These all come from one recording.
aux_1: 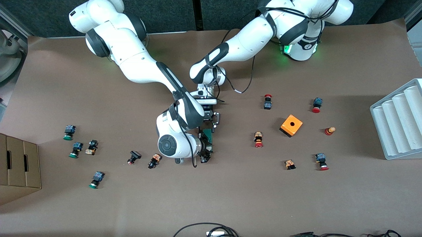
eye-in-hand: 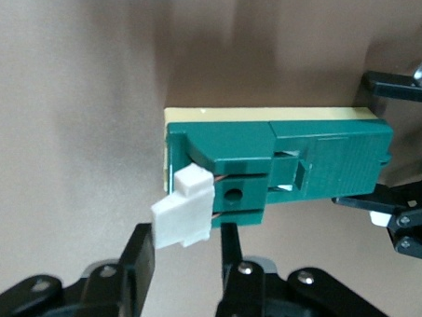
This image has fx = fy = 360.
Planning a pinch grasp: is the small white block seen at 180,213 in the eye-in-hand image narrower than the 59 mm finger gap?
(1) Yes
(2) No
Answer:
(1)
